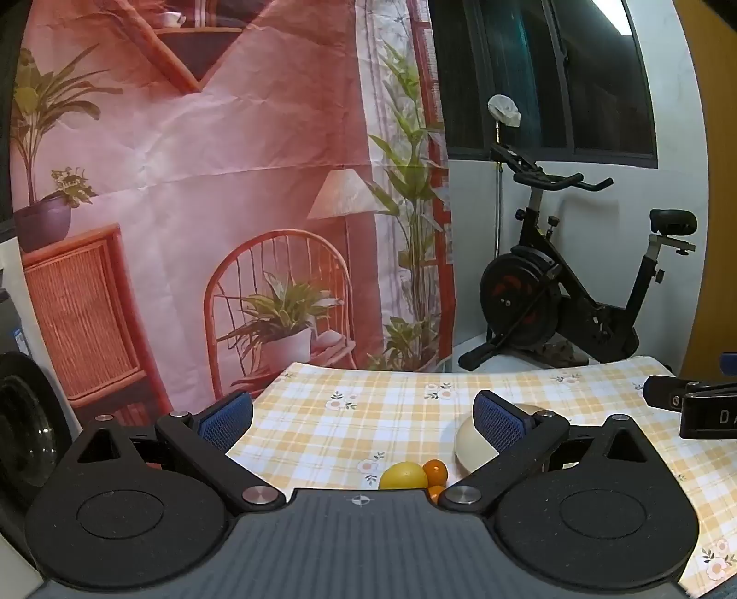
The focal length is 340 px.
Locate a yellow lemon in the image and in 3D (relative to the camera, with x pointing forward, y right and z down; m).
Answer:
(402,475), at (0.397, 0.053, 0.206)

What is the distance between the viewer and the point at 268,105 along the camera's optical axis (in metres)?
0.649

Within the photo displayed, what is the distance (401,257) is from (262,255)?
46.9 cm

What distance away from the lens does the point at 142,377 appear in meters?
0.582

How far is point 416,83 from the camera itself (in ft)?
3.086

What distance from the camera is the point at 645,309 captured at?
117.2cm

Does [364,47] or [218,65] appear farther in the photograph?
[364,47]

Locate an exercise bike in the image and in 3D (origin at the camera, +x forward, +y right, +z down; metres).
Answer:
[576, 285], at (1.246, 0.907, -0.110)

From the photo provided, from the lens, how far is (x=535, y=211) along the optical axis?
1.327 m

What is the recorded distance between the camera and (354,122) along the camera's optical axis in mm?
821

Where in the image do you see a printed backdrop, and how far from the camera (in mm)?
(207, 184), 608 mm

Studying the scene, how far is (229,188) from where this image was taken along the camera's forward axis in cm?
64.3

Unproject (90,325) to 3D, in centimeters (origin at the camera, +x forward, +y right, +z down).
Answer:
(48.9, -49.6, 2.5)

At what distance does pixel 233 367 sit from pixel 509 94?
2.059 metres

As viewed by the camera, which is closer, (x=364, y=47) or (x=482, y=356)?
(x=364, y=47)

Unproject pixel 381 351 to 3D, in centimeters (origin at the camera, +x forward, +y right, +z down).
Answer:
(108.1, 6.5, 12.4)

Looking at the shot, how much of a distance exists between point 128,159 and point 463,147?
5.618ft

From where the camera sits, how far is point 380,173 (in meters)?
0.921

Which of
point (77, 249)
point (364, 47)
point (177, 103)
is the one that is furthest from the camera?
point (364, 47)

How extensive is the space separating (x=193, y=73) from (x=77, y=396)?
2.230 ft
